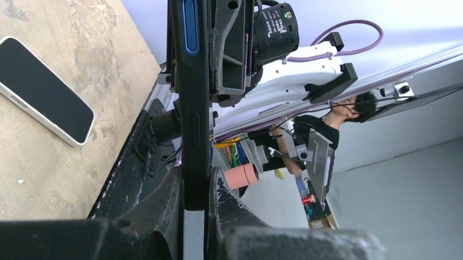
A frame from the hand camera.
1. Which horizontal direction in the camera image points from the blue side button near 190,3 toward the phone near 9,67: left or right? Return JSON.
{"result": "left"}
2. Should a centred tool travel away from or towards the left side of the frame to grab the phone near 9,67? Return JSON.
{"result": "towards"}
